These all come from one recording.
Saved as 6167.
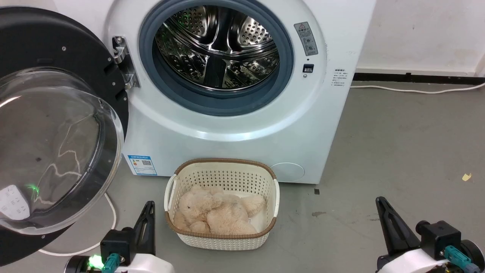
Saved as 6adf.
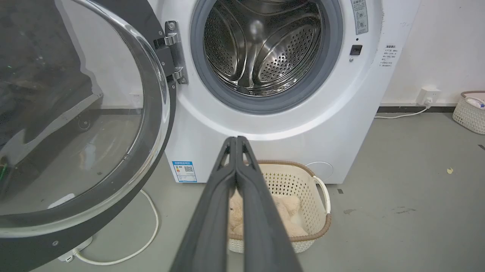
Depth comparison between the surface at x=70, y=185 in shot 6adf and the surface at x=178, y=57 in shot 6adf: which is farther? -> The surface at x=178, y=57 in shot 6adf.
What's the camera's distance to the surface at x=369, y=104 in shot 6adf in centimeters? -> 46.4cm.
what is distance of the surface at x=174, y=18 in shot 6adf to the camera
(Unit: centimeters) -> 38.8cm.
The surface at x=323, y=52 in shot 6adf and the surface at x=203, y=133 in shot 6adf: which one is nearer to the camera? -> The surface at x=323, y=52 in shot 6adf.
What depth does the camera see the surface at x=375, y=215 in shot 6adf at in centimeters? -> 59.0cm.
